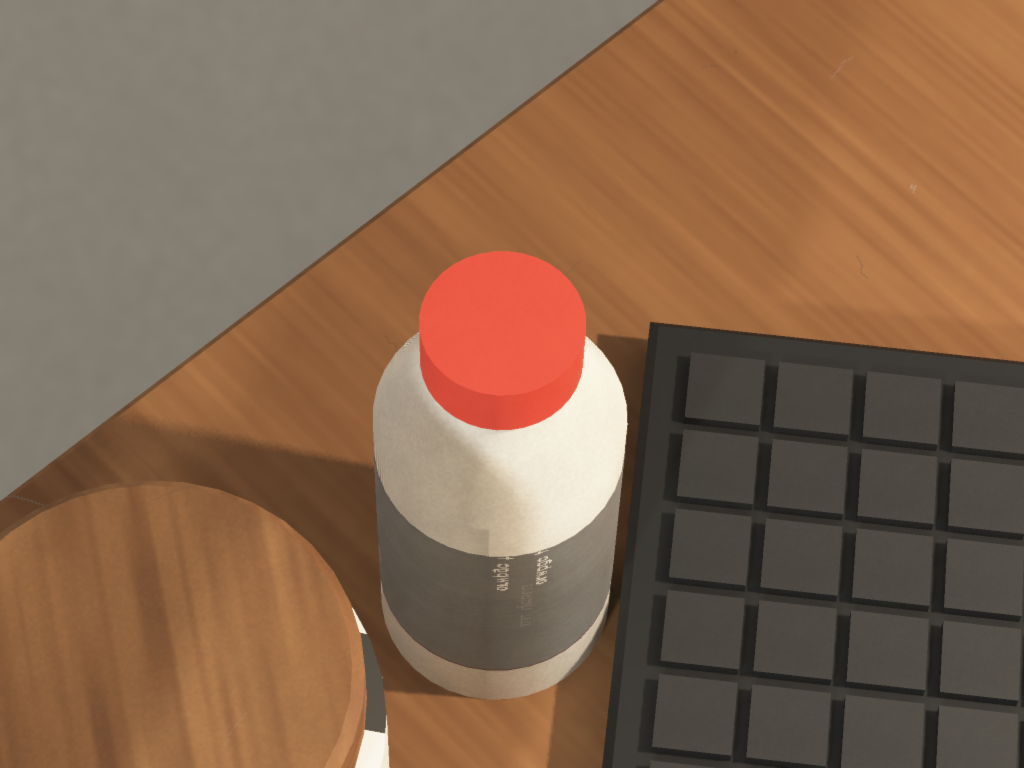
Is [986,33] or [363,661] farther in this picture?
[986,33]

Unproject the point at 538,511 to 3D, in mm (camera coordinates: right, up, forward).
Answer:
(5, -24, 560)

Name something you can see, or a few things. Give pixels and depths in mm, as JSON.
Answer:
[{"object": "bottle", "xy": [498, 480], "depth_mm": 554}]

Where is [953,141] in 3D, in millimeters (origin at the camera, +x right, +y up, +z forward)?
(102, 56, 700)

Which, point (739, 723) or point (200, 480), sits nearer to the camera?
point (739, 723)

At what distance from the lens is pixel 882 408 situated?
0.646 meters

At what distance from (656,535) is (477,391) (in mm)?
109

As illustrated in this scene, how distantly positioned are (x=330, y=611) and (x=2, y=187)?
1.057m

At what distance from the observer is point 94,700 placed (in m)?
0.485

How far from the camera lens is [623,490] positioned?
65.4 cm

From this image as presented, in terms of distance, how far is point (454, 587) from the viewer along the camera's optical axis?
1.922 feet

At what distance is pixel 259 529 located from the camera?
1.640 feet

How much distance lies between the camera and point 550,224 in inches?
27.06

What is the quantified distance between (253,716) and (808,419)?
197mm

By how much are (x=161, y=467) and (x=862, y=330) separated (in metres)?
0.158

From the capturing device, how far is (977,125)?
0.702m

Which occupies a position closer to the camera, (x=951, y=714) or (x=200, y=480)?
(x=951, y=714)

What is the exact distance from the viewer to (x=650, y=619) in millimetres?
624
